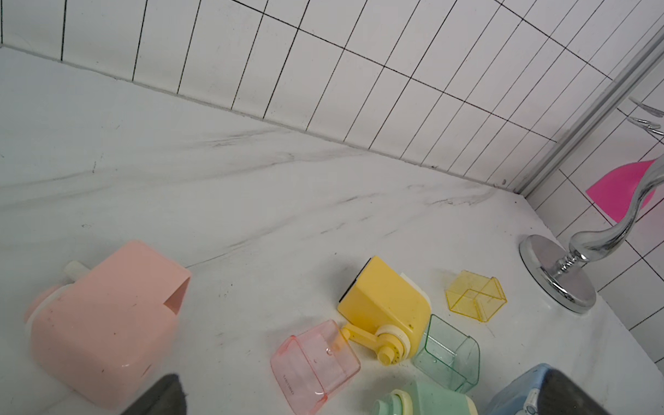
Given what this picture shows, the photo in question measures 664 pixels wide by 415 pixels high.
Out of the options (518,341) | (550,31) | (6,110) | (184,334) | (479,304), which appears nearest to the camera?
(184,334)

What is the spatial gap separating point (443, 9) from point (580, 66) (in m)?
0.34

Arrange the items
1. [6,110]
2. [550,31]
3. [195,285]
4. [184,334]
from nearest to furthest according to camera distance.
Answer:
[184,334] → [195,285] → [6,110] → [550,31]

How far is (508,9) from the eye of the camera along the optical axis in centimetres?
55.6

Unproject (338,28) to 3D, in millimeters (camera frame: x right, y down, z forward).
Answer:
(12, -245, 518)

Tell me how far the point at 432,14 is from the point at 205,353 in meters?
0.52

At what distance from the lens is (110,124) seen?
405 mm

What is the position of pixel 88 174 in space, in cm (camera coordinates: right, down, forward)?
(-22.5, -3.0, 35.0)

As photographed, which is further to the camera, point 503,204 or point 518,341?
point 503,204

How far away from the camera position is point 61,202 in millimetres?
320

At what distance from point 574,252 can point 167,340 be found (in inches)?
25.13

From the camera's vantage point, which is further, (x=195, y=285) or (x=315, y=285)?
(x=315, y=285)

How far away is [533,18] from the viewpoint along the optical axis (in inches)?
22.75

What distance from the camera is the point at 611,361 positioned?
22.37 inches

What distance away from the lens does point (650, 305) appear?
2.152 feet

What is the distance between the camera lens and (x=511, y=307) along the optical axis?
0.54 m

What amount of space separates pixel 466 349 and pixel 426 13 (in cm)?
43.6

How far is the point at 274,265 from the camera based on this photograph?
1.262 ft

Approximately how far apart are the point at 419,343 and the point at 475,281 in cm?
12.3

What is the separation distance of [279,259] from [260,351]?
96 mm

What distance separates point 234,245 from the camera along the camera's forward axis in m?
0.38

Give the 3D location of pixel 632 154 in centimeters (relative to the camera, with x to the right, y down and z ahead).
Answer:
(59.2, -9.9, 69.6)

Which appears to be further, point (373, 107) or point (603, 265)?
point (603, 265)
